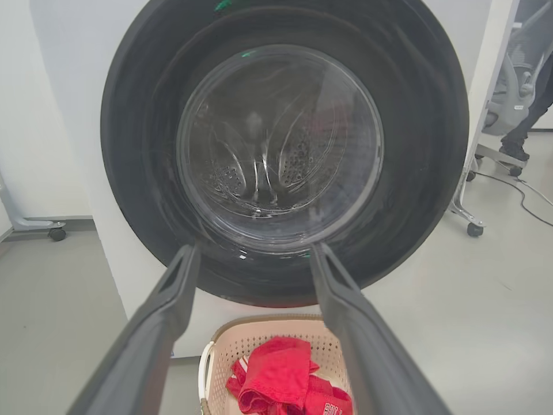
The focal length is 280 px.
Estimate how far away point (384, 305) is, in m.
0.59
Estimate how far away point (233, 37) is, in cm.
34.0
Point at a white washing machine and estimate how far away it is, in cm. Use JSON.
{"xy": [246, 123], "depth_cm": 43.6}
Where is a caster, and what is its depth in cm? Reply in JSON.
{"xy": [473, 229], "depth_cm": 105.9}
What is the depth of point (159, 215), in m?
0.42
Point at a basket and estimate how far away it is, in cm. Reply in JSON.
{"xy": [248, 332], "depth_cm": 54.9}
